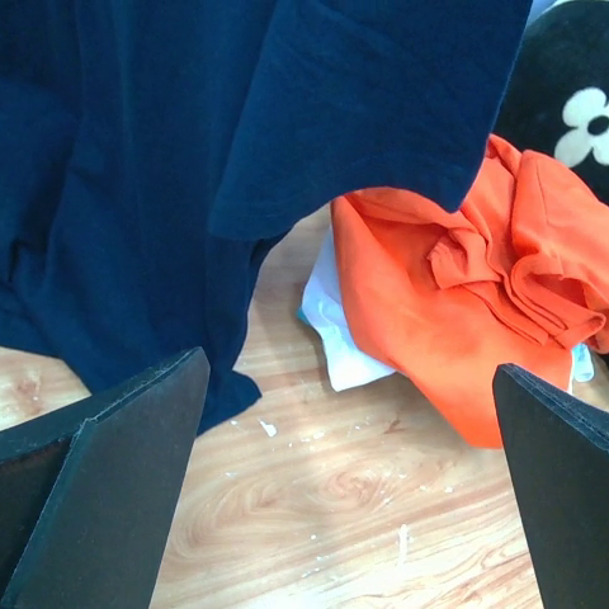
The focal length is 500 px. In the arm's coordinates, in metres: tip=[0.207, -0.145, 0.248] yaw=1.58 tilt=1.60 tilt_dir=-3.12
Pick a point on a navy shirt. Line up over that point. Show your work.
Navy shirt: at (97, 102)
Spot straight below the gripper: (192, 563)
Gap right in the picture ≈ -0.151 m
Gap up in the picture ≈ 0.243 m
Picture right, in the arm's axes = (cos(yaw), sin(yaw)) = (cos(1.58), sin(1.58)) = (-0.009, 1.000)
Picture up, in the arm's axes = (-sin(yaw), cos(yaw)) = (-1.000, -0.009)
Move = gap right · picture right + gap up · picture up = -0.151 · (-0.009, 1.000) + 0.243 · (-1.000, -0.009) = (-0.242, -0.153) m
Goal = tip + move = (0.207, -0.145) + (-0.242, -0.153) = (-0.035, -0.298) m
Distance to move = √((-0.242)² + (-0.153)²) = 0.286 m
Lined up before moving (within 0.02 m)? 0.286 ≥ 0.02, so no
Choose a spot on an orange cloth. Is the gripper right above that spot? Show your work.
Orange cloth: at (523, 275)
Spot straight below the gripper: (192, 563)
Gap right in the picture ≈ 0.186 m
Gap up in the picture ≈ 0.201 m
Picture right, in the arm's axes = (cos(yaw), sin(yaw)) = (cos(1.58), sin(1.58)) = (-0.009, 1.000)
Picture up, in the arm's axes = (-sin(yaw), cos(yaw)) = (-1.000, -0.009)
Move = gap right · picture right + gap up · picture up = 0.186 · (-0.009, 1.000) + 0.201 · (-1.000, -0.009) = (-0.203, 0.184) m
Goal = tip + move = (0.207, -0.145) + (-0.203, 0.184) = (0.004, 0.039) m
Distance to move = √((-0.203)² + 0.184²) = 0.274 m
Lined up (within 0.02 m)? 0.274 ≥ 0.02, so no
